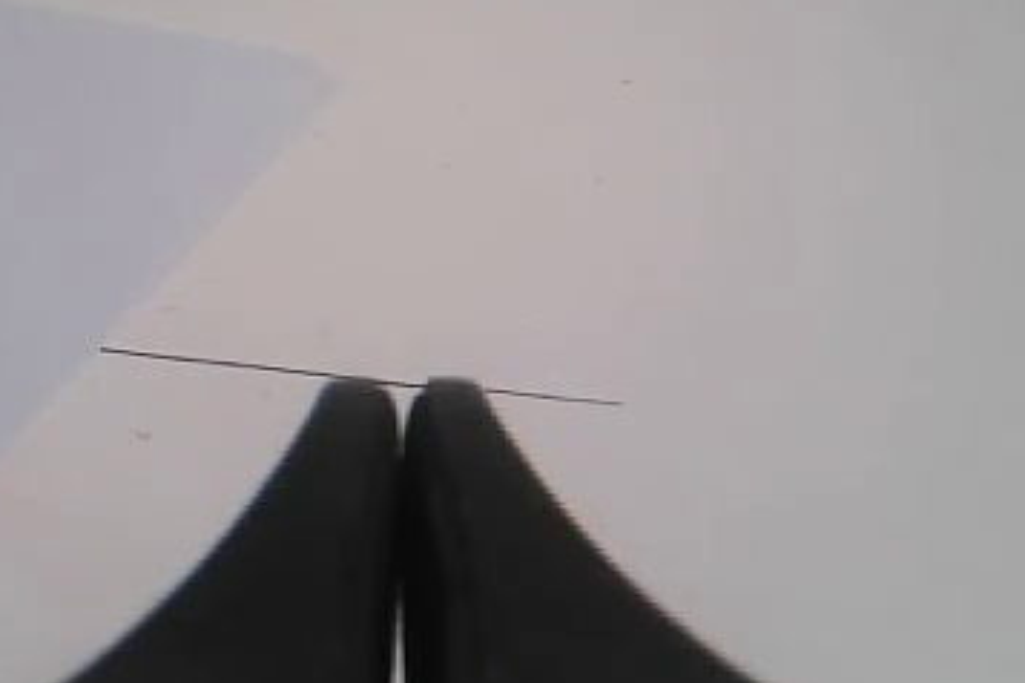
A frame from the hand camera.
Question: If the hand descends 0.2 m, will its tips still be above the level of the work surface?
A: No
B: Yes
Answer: A

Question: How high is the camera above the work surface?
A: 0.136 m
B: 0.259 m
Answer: B

